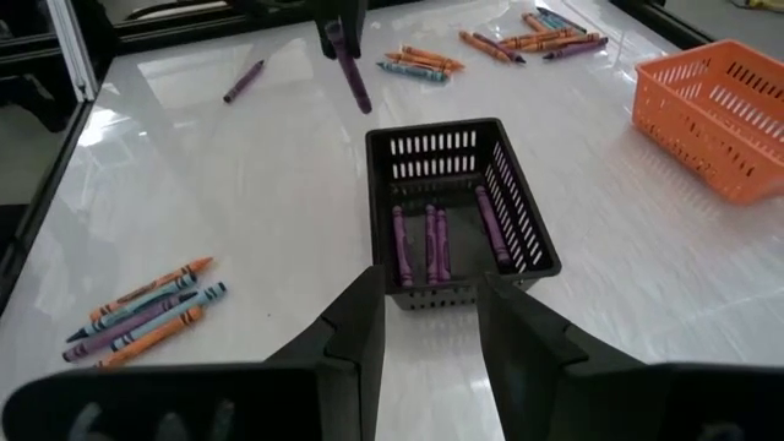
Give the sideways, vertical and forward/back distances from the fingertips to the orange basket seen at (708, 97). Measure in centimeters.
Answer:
right by 30.5cm, then up by 3.3cm, then forward by 31.7cm
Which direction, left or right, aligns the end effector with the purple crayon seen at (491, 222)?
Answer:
right
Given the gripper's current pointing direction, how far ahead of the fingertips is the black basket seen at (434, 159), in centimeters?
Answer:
25.0cm
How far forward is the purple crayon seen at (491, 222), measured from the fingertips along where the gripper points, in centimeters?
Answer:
19.9cm
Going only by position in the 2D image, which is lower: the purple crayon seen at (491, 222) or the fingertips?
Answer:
the fingertips
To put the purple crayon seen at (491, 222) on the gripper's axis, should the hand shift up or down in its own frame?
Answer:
down
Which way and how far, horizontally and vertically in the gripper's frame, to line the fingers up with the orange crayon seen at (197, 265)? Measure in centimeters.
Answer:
left by 16.9cm, then down by 8.9cm
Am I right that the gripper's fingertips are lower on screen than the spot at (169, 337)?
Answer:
no
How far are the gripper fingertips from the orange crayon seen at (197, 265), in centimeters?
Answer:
26.8cm
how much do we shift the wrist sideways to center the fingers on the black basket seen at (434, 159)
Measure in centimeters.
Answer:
right by 2.4cm
